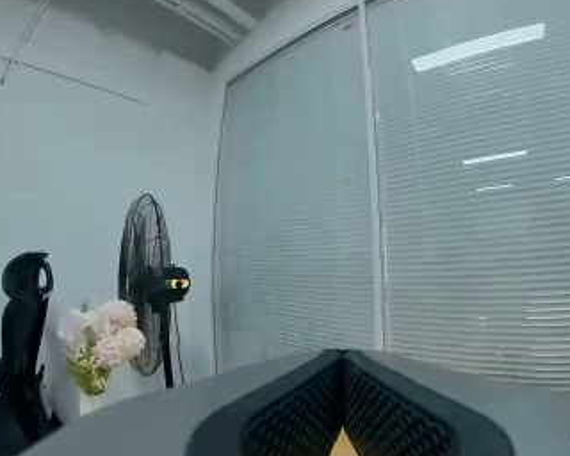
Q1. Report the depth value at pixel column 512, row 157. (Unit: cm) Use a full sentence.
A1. Judging by eye, pixel column 512, row 157 is 64.2 cm from the camera.

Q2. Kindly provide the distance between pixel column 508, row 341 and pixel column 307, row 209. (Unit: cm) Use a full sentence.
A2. The real-world distance between pixel column 508, row 341 and pixel column 307, row 209 is approximately 96.1 cm.

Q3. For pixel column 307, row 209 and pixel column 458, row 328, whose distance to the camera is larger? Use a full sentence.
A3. Comparing pixel column 458, row 328 and pixel column 307, row 209, the more distant object is pixel column 307, row 209.

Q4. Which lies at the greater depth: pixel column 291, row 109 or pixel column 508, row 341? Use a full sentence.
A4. As for pixel column 291, row 109 and pixel column 508, row 341, the farther away is pixel column 291, row 109.

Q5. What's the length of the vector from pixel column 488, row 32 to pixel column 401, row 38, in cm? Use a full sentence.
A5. In the real scene, pixel column 488, row 32 and pixel column 401, row 38 are separated by 37.8 cm, point to point.

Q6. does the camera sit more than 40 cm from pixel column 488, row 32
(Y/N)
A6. Y

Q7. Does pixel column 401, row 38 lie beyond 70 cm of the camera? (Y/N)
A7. Y

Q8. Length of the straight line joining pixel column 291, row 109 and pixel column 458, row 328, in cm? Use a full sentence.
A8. Going straight from pixel column 291, row 109 to pixel column 458, row 328 covers 129.6 cm.

